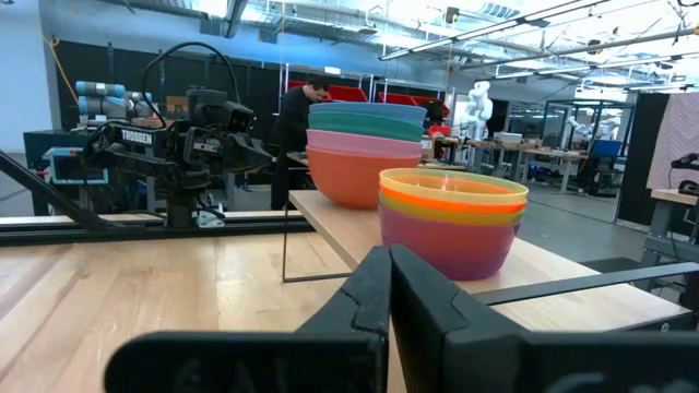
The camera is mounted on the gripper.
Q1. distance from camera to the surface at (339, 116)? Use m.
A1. 0.395 m from the camera.

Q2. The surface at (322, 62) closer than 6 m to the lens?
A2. Yes

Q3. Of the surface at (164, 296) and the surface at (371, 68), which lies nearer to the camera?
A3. The nearer one is the surface at (164, 296).

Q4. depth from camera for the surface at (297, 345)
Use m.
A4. Its depth is about 0.035 m.

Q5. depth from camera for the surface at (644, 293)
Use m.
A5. I'd estimate 0.266 m.

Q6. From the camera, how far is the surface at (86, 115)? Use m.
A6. Somewhere near 2.401 m.

